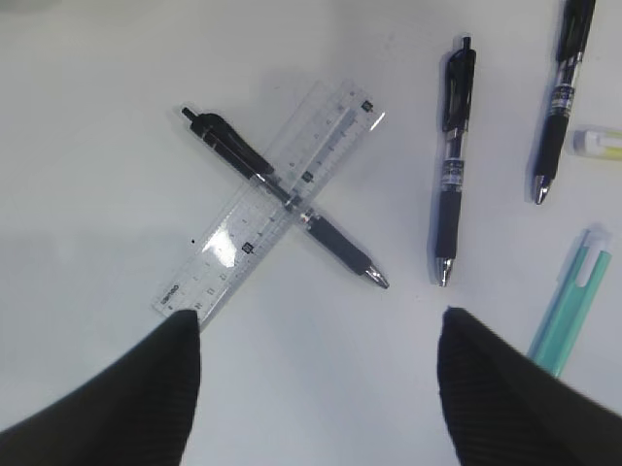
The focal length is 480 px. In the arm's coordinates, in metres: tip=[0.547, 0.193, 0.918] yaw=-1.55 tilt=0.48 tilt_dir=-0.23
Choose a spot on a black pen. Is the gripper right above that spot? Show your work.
Black pen: pixel (292, 198)
Going straight down, the gripper lands at: (283, 299)
Gap right in the image ≈ 0.004 m
Gap up in the image ≈ 0.055 m
Image right, in the arm's axes = (cos(yaw), sin(yaw)) = (cos(-1.55), sin(-1.55)) = (0.021, -1.000)
Image up, in the arm's axes = (-sin(yaw), cos(yaw)) = (1.000, 0.021)
Move = gap right * image right + gap up * image up = 0.004 * (0.021, -1.000) + 0.055 * (1.000, 0.021) = (0.055, -0.003) m
New position = tip + move = (0.547, 0.193) + (0.055, -0.003) = (0.602, 0.190) m
Distance to move = sqrt(0.055^2 + (-0.003)^2) = 0.055 m
Lined up (within 0.02 m)? 0.055 >= 0.02, so no
